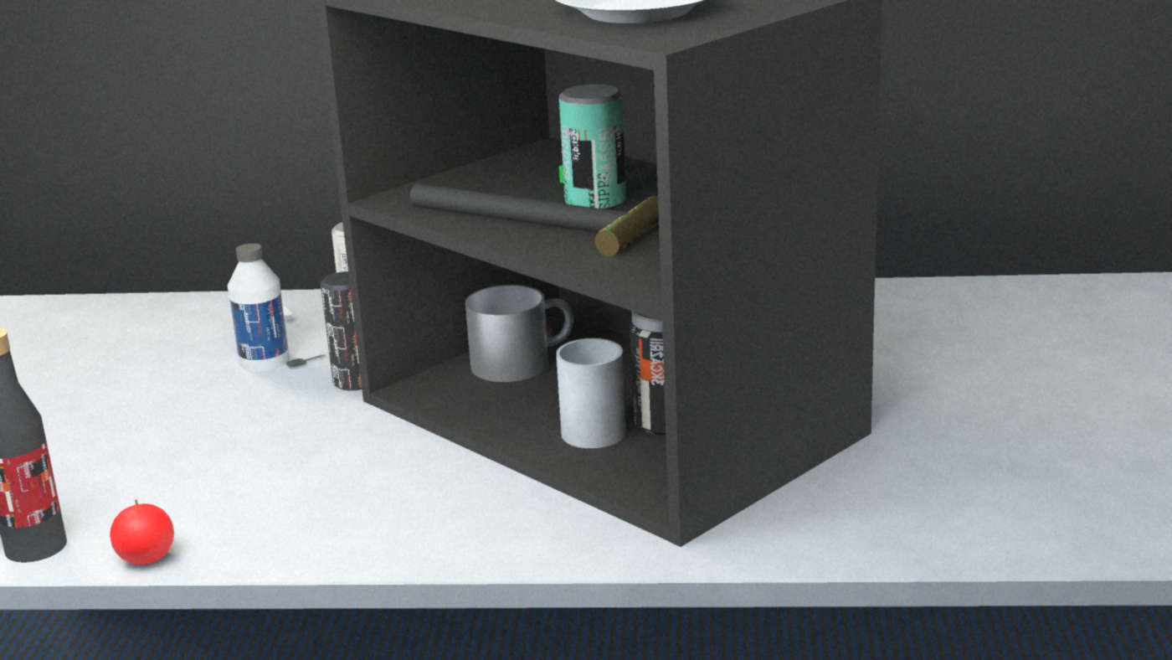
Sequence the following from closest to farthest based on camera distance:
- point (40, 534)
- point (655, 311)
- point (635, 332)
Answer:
1. point (655, 311)
2. point (40, 534)
3. point (635, 332)

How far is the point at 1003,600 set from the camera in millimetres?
1466

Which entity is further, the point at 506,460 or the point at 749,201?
the point at 506,460

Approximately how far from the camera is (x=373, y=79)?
68.48 inches

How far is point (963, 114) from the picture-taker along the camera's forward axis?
2.245 meters

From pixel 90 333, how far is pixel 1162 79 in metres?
1.486

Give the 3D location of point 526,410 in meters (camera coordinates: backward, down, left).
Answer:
(-1.789, 0.090, 0.066)

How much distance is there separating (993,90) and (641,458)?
34.87 inches

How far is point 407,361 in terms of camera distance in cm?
187.8

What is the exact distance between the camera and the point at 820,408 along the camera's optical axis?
5.403ft

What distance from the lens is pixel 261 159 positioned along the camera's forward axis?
2.342 meters

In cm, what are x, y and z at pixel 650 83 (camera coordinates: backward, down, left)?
(-180.0, -27.7, -7.2)

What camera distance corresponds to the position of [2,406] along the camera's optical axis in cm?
151.3

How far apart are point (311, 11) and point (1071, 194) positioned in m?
1.105

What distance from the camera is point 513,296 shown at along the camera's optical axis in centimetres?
191.4

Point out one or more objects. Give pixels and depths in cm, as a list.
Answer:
- hammer [546, 213]: 164.1 cm
- bottle [257, 312]: 192.7 cm

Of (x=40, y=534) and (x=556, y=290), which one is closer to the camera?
(x=40, y=534)

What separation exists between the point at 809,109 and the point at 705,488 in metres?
0.373
